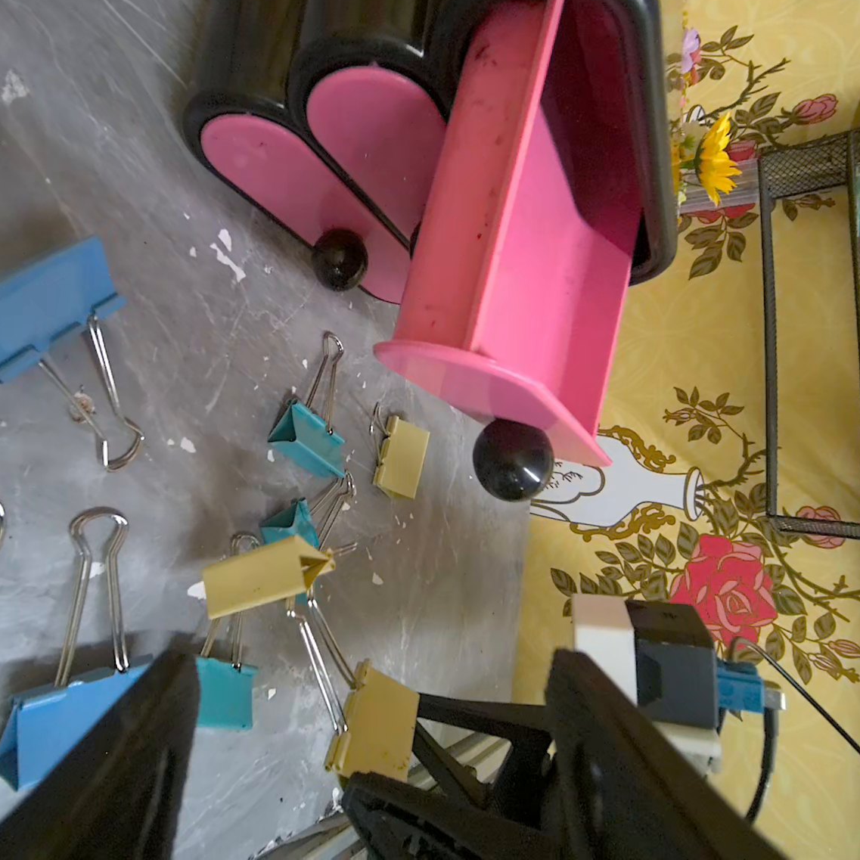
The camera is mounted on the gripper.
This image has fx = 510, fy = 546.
Moving straight along its axis, the tool tip reaches the level of the blue clip at 303,436 after 174 mm.
The side-to-side move that centers the gripper on the blue clip at 303,436 is 33 mm left.
